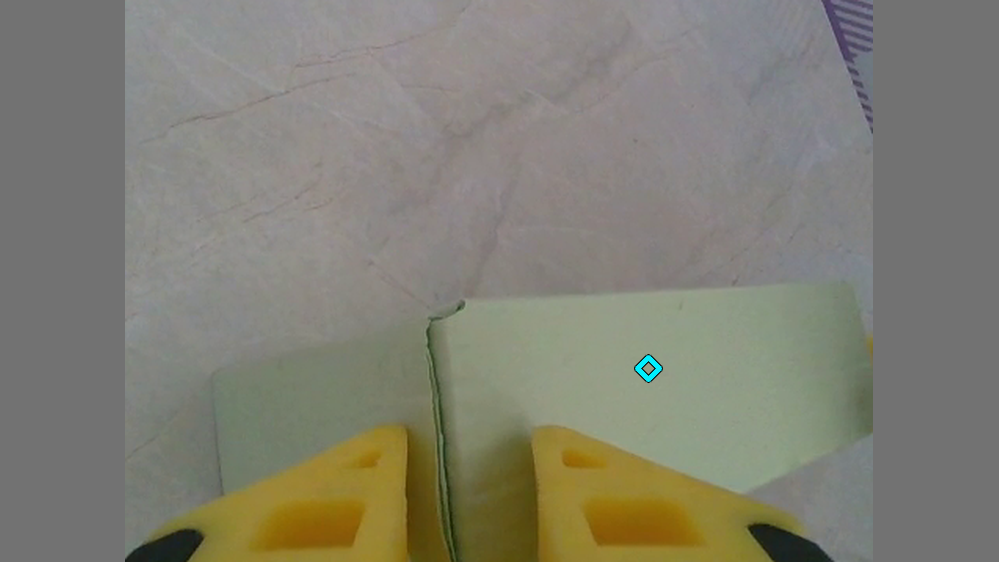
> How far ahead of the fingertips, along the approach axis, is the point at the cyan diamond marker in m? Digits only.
0.022
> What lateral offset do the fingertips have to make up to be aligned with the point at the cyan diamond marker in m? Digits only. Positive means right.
+0.033
